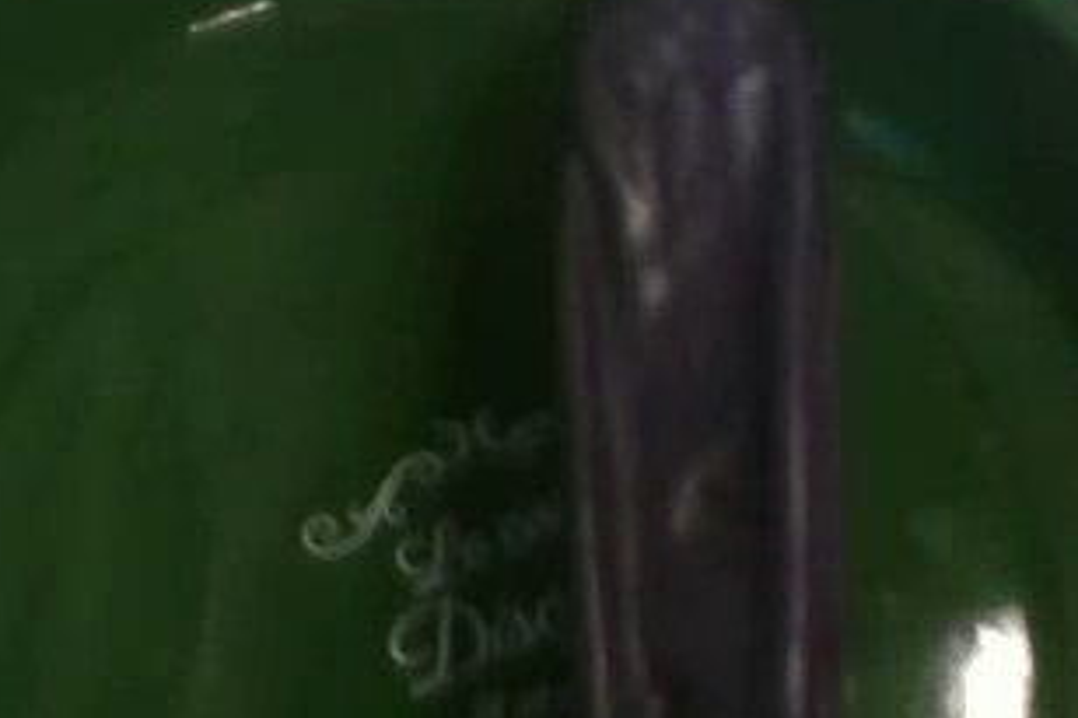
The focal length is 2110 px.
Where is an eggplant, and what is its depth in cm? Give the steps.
Location: (712, 621)
Endpoints: (587, 642), (835, 628)
Span in pixels = √((835 − 587)² + (642 − 628)²) = 248 px
Real span ≈ 2.9 cm
Depth = focal length × real span ÷ span in pixels = 2110 × 2.9 ÷ 248 = 24.7 cm
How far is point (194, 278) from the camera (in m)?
0.290
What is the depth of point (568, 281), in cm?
25.7
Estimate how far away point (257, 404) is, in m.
0.288
